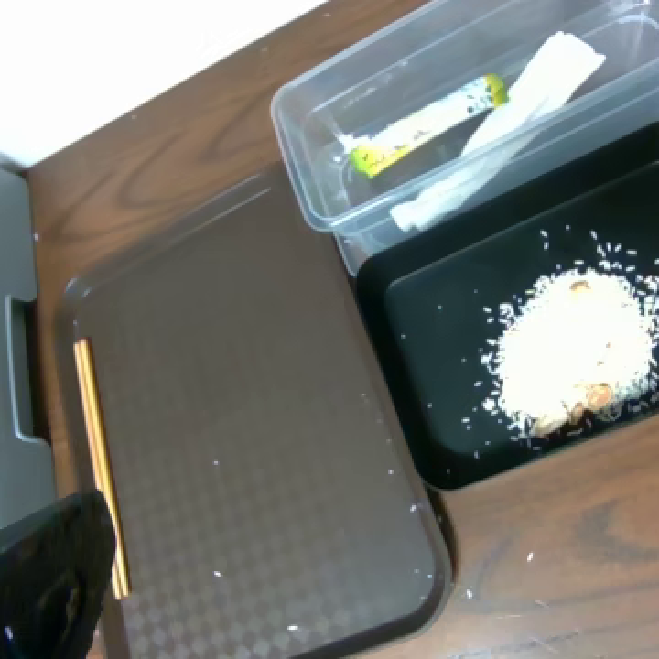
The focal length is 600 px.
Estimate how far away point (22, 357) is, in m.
0.572
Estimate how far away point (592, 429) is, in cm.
41.5
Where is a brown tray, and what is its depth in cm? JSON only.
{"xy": [286, 564], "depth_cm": 46.1}
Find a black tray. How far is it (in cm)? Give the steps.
Location: (645, 193)
Edge pixels: (535, 179), (628, 422)
Apparent size = √((628 − 535)² + (422 − 179)²) = 260 px
Physical size ≈ 19.0 cm
Depth = focal length × physical size / apparent size = 600 × 19.0 / 260 = 43.8 cm
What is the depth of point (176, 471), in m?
0.512
